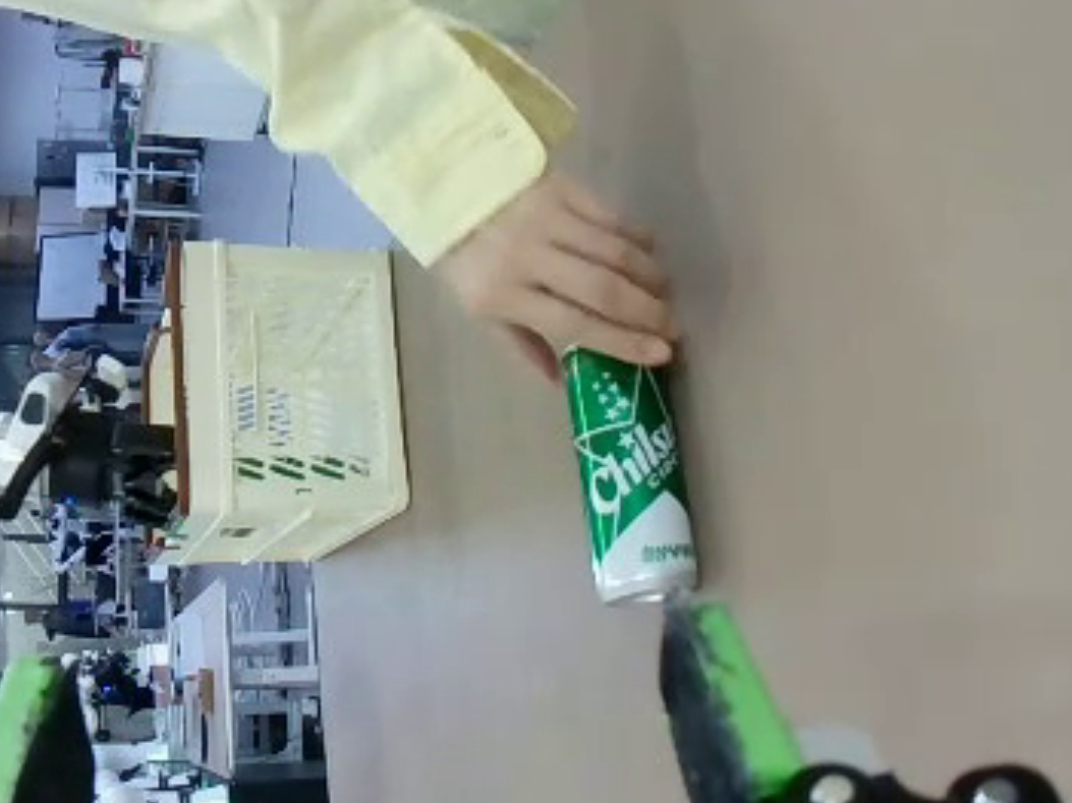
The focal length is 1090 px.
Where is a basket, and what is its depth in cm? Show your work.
Pixel: (285, 398)
Opposite edges: (184, 403), (401, 403)
Size in the image = 401 − 184 = 217 px
True size ≈ 19.6 cm
Depth = focal length × true size ÷ size in the image = 1090 × 19.6 ÷ 217 = 98.5 cm
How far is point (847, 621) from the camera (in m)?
0.418
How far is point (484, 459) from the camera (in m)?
0.807
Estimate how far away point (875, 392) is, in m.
0.409
